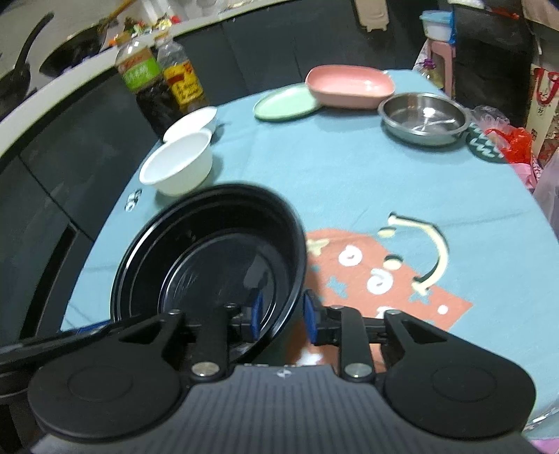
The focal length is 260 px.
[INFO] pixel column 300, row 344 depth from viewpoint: 166 millimetres.
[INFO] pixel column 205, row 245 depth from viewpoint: 214 millimetres.
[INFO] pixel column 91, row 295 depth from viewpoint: 268 millimetres.
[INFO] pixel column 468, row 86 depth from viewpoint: 777 millimetres.
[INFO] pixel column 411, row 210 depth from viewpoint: 216 millimetres.
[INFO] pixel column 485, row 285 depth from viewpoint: 149 millimetres.
